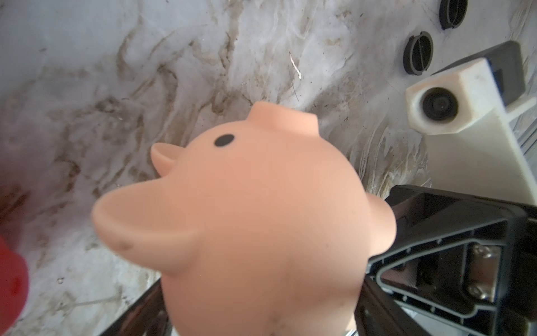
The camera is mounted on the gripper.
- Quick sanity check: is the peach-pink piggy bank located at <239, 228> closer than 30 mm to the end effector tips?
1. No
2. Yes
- 1.
